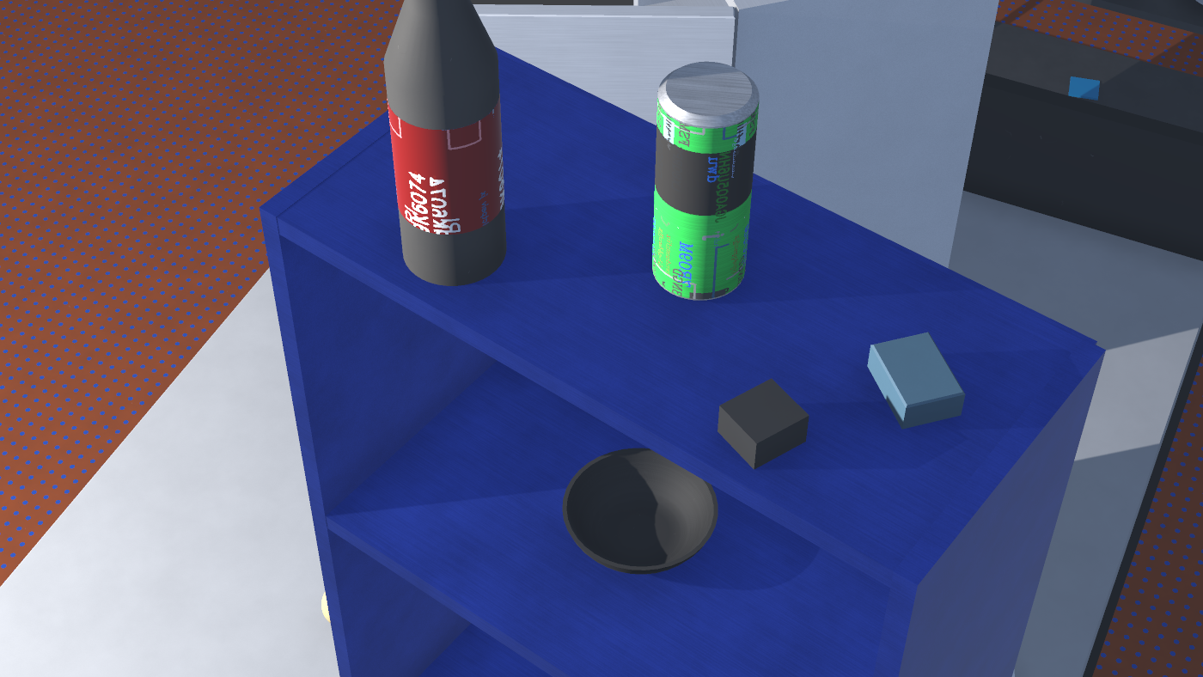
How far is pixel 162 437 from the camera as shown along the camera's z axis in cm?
175.3

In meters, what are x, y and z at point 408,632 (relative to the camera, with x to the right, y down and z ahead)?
(-0.154, 0.235, 1.504)

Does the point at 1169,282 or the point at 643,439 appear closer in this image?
the point at 643,439

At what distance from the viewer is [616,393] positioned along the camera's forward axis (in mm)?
1014

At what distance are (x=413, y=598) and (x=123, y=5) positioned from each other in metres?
2.343

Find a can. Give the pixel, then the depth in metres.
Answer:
[704, 179], 0.992 metres

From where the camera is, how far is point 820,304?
41.78 inches

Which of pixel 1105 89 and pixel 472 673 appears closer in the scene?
pixel 472 673

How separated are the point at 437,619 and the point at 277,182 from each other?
1784mm

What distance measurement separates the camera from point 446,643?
61.86 inches

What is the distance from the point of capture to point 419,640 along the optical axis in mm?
1527

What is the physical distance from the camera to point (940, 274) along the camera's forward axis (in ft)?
3.537

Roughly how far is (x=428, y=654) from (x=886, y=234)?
1.730ft

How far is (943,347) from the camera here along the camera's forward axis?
1038 mm

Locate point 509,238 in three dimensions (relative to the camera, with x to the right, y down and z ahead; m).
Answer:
(-0.054, -0.058, 1.098)

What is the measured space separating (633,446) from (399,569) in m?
0.193

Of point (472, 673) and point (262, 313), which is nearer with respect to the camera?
point (472, 673)

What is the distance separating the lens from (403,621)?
1.488 meters
